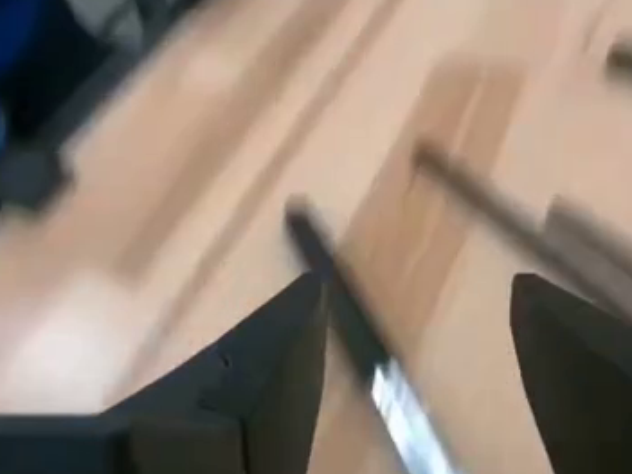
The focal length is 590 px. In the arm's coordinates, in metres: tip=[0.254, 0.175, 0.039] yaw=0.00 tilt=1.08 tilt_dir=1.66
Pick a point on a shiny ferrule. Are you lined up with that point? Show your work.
Shiny ferrule: pixel (413, 433)
Going straight down, the gripper lands at: (440, 406)
Offset right in the picture ~ -0.007 m
Offset up in the picture ~ -0.007 m
Picture right, in the arm's axes = (cos(yaw), sin(yaw)) = (cos(0.00), sin(0.00)) = (1.000, 0.000)
Picture up, in the arm's axes = (-sin(yaw), cos(yaw)) = (0.000, 1.000)
Move = offset right * picture right + offset up * picture up = -0.007 * (1.000, 0.000) + (-0.007) * (0.000, 1.000) = (-0.007, -0.007) m
Goal = tip + move = (0.254, 0.175) + (-0.007, -0.007) = (0.247, 0.168) m
Distance to move = sqrt((-0.007)**2 + (-0.007)**2) = 0.010 m
Lined up (within 0.02 m)? 0.010 < 0.02, so yes
